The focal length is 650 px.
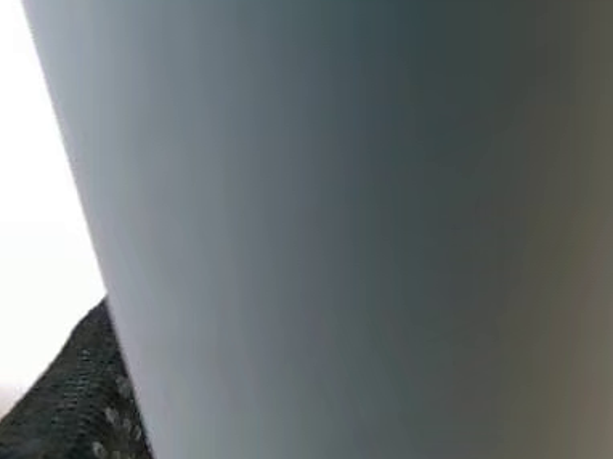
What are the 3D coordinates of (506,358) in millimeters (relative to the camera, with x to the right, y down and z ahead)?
(15, 10, 49)

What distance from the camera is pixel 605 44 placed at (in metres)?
0.041

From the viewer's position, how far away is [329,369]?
5.0 centimetres

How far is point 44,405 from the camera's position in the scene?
0.063 metres

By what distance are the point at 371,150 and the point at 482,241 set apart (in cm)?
1.0

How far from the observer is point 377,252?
0.045m

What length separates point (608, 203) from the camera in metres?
0.046

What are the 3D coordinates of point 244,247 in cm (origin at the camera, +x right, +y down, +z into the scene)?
(-0.5, 0.1, 4.8)

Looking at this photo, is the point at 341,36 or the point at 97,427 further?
the point at 97,427

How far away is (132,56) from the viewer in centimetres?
4.6

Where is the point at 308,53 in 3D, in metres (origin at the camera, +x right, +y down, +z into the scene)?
(0.000, -0.011, 0.041)

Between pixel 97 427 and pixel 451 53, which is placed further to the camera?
pixel 97 427

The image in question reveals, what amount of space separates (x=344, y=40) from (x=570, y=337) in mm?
28

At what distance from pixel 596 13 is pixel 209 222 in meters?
0.029

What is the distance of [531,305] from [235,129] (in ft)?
0.082

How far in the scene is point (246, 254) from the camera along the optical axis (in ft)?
0.158

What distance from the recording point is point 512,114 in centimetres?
4.2

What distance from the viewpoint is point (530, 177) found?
4.4 cm
